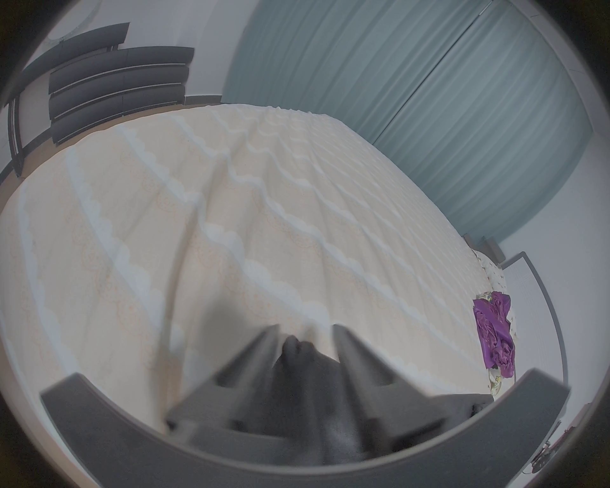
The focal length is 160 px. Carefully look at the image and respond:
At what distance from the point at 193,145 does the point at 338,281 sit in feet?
0.784

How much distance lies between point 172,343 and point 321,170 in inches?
12.10

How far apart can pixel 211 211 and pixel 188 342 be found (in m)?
0.105

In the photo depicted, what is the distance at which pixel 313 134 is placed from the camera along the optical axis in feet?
1.387

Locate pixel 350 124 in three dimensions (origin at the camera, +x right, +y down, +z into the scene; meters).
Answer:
(0.383, -0.986, 1.147)

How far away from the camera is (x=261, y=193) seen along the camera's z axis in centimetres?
17.5

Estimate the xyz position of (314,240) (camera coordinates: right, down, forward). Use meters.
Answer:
(0.011, -0.003, 0.175)

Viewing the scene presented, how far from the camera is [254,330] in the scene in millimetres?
100

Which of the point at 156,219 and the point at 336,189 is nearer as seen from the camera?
the point at 156,219

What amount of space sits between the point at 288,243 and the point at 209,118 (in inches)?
10.34

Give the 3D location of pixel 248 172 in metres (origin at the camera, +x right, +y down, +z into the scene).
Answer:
(-0.067, -0.088, 0.186)

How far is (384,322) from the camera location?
0.158m

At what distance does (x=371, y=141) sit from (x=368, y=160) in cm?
87.3

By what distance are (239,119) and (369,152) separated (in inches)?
25.67

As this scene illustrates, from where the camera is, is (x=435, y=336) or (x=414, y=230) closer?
(x=435, y=336)

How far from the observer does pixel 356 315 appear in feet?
0.480

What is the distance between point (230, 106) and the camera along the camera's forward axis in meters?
0.274

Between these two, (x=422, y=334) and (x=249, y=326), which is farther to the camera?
(x=422, y=334)

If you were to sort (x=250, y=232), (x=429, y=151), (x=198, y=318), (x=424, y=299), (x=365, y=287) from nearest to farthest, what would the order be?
(x=198, y=318)
(x=250, y=232)
(x=365, y=287)
(x=424, y=299)
(x=429, y=151)

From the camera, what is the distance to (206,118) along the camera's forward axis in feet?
0.685

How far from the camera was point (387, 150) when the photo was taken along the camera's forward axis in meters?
1.157

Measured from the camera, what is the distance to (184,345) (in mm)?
74

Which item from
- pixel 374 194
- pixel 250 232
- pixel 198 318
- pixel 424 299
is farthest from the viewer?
pixel 374 194
